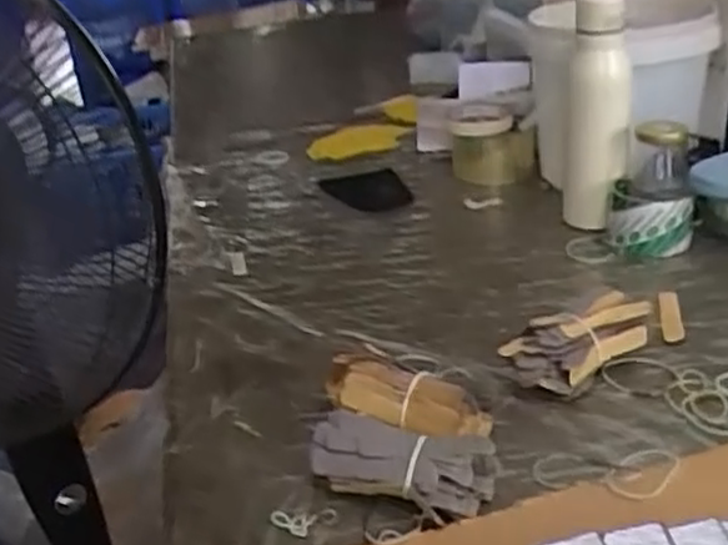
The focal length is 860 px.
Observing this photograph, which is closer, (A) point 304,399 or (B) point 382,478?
(B) point 382,478

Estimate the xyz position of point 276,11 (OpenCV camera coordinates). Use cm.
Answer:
(-26.3, -78.6, 258.6)

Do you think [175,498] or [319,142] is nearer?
[175,498]

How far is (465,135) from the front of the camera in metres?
1.070

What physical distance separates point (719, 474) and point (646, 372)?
0.437ft

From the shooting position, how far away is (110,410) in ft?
4.468

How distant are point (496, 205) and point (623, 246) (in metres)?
0.183

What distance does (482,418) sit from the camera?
0.606 m

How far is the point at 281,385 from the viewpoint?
0.704 m

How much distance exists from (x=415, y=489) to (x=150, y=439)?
434 mm

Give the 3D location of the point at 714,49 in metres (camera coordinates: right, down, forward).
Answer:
(0.379, -0.241, 0.936)

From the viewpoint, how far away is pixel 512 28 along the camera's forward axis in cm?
118.4

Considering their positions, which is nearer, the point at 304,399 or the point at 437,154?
the point at 304,399

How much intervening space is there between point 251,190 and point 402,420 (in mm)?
604

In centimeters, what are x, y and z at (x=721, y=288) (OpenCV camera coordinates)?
(33.0, 1.5, 80.3)

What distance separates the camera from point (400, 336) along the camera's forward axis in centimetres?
76.7

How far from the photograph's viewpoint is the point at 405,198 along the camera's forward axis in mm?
1054

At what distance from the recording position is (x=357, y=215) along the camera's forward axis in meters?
1.024

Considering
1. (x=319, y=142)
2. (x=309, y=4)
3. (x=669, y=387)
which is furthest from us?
(x=309, y=4)

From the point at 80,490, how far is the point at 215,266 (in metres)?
0.259

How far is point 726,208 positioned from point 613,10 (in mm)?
225

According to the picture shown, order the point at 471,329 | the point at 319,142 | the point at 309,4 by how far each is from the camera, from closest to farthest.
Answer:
the point at 471,329
the point at 319,142
the point at 309,4

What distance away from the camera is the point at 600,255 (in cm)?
87.6
